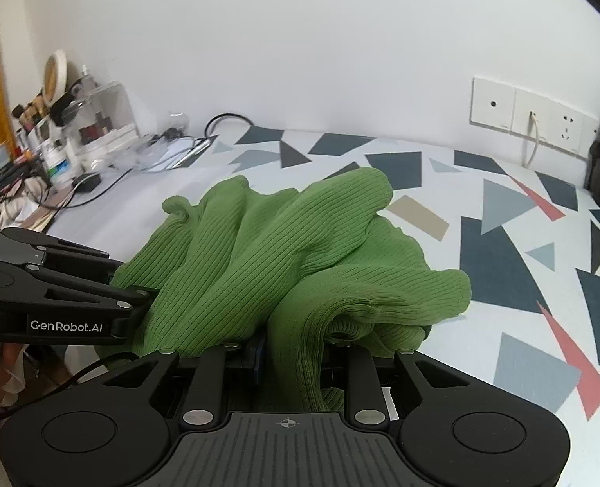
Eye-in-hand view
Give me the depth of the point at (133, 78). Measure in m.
0.660 m.
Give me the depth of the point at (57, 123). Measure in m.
0.614 m.
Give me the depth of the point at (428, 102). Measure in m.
0.471 m.
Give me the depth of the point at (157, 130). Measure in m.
0.752 m.
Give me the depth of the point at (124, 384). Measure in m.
0.065 m.
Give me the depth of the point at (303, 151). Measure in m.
0.531 m.
